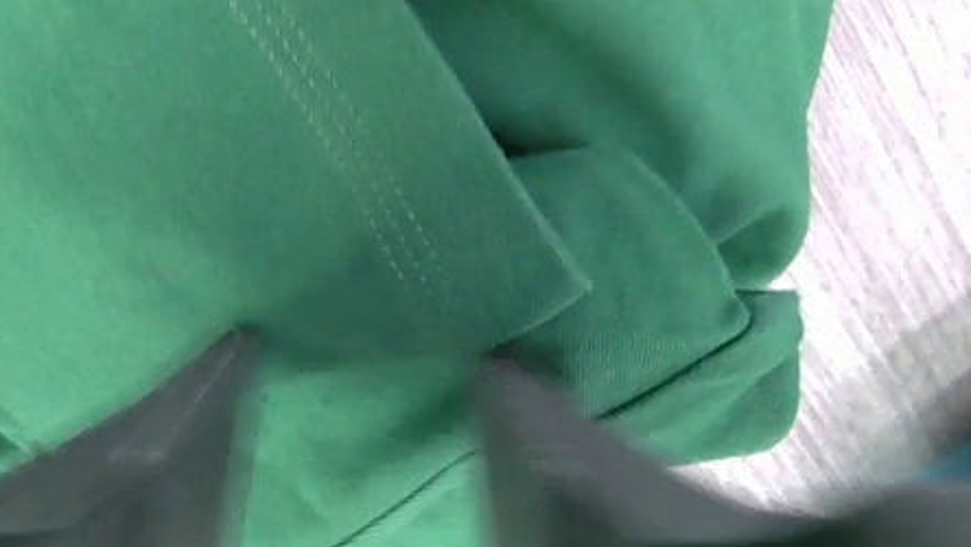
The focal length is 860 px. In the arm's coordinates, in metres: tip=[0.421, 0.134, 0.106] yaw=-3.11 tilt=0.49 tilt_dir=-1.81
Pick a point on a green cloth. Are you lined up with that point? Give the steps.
Green cloth: pixel (385, 47)
Going straight down, the gripper lands at: (356, 347)
Error right in the picture ≈ 0.003 m
Error up in the picture ≈ 0.053 m
Picture right, in the arm's axes = (cos(yaw), sin(yaw)) = (cos(-3.11), sin(-3.11)) = (-1.000, -0.032)
Picture up, in the arm's axes = (-sin(yaw), cos(yaw)) = (0.032, -1.000)
Move = error right × picture right + error up × picture up = 0.003 × (-1.000, -0.032) + 0.053 × (0.032, -1.000) = (-0.001, -0.053) m
Goal = tip + move = (0.421, 0.134) + (-0.001, -0.053) = (0.420, 0.081) m
Length of the move = √((-0.001)² + (-0.053)²) = 0.053 m
Lined up (within 0.02 m)? 0.053 ≥ 0.02, so no
